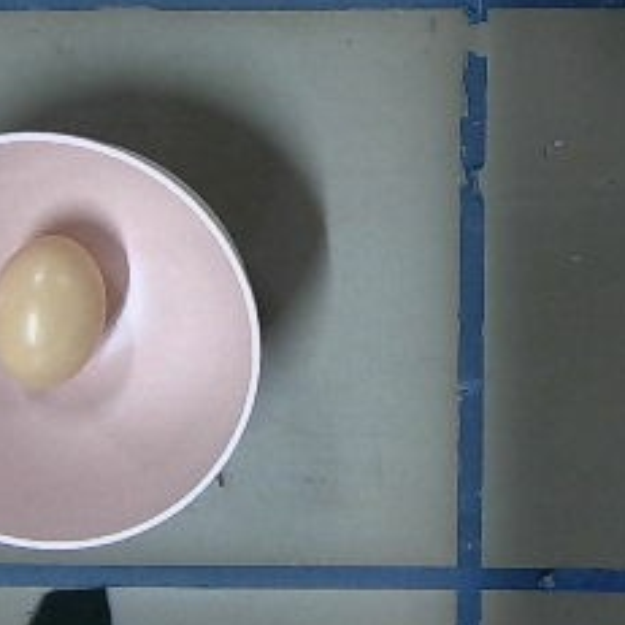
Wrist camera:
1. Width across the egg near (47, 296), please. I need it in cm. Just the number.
4.9
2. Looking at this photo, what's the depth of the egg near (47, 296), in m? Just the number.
0.459
